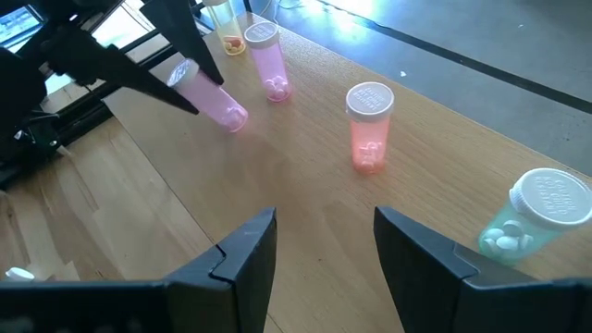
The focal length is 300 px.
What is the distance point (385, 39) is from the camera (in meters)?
1.854

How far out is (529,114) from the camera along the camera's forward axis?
137.1 centimetres

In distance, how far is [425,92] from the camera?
154.8cm

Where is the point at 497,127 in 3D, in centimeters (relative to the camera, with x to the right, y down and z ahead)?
(88.9, -18.0, 136.0)

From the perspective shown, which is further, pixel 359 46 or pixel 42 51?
pixel 359 46

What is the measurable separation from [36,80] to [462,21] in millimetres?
2174

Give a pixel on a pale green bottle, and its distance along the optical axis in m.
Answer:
(536, 215), 0.118 m

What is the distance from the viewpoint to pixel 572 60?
1.515 m

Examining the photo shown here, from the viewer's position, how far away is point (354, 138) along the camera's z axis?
190 mm

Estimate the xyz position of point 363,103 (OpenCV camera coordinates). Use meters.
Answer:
(0.034, -0.035, 0.167)

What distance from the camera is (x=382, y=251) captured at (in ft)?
0.323

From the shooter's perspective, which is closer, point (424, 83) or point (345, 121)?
point (345, 121)

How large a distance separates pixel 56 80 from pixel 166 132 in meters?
0.554

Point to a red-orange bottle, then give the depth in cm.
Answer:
(368, 129), 17.3 cm

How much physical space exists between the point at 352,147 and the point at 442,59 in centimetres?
174.6

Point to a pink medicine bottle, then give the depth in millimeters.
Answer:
(208, 98), 226 millimeters

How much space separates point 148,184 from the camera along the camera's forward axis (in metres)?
0.433

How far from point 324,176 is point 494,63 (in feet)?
5.874

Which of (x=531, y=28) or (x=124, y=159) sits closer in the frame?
(x=124, y=159)

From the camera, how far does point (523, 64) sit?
155.0 centimetres
